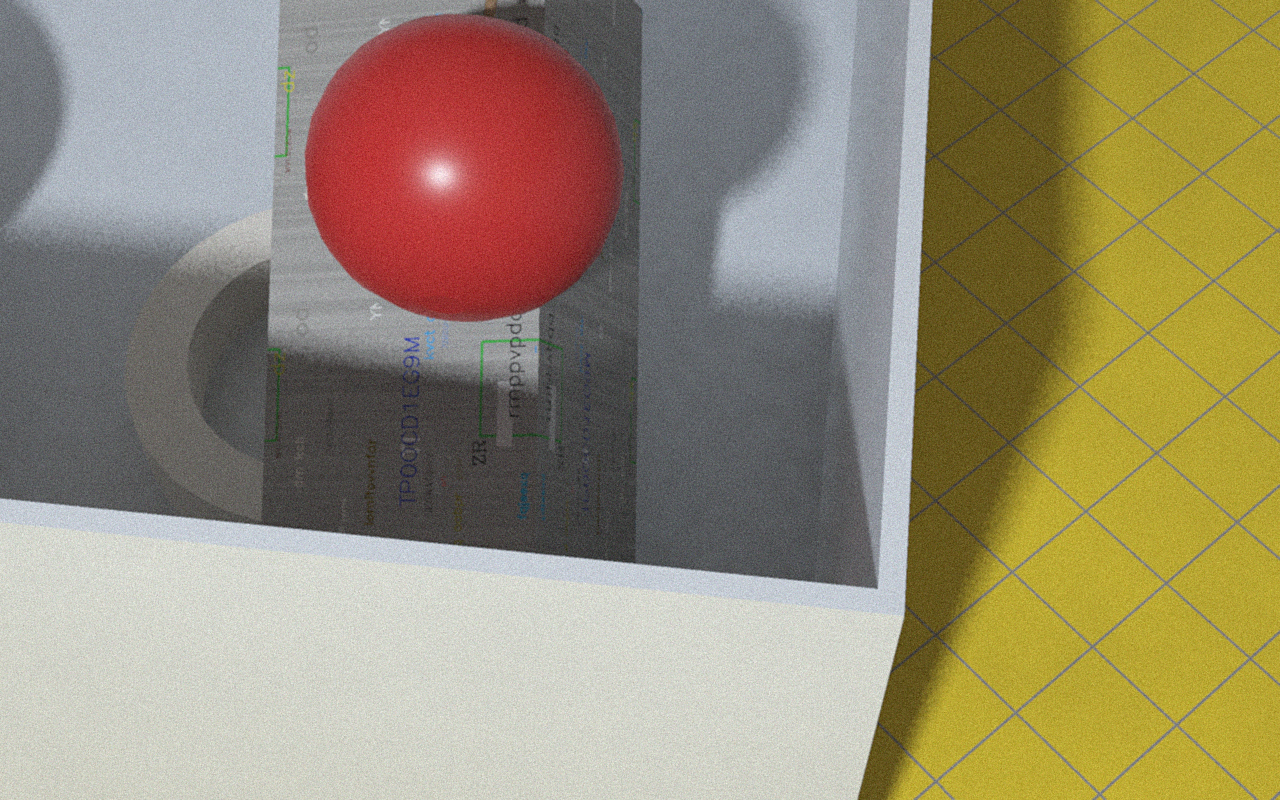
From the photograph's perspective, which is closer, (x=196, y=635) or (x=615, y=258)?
(x=196, y=635)

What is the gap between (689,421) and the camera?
569mm

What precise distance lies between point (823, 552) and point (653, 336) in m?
0.110

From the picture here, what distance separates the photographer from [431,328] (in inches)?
17.27

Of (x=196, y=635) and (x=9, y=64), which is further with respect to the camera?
(x=9, y=64)

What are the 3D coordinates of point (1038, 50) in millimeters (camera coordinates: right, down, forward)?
(131, -115, 652)

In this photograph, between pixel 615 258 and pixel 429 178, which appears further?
pixel 615 258

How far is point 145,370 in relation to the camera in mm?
549

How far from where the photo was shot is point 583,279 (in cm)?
45.9

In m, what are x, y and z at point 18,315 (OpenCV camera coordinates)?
(-0.184, -0.025, 0.588)

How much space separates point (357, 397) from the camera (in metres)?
0.442

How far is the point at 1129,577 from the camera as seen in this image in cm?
54.6

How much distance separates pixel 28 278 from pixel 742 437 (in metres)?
0.220

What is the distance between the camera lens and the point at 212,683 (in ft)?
1.127

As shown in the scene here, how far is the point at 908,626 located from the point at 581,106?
0.209 m

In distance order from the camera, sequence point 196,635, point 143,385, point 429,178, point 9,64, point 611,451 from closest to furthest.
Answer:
point 196,635 < point 429,178 < point 611,451 < point 143,385 < point 9,64

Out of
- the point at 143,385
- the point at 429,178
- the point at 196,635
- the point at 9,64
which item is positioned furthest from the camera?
the point at 9,64

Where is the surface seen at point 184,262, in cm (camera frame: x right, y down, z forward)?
(-13.1, -3.9, 57.0)

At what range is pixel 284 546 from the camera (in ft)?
0.983

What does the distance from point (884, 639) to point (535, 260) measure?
0.395 feet

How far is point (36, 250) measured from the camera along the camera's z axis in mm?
602

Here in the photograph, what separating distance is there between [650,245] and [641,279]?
13 mm

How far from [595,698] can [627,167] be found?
194 mm
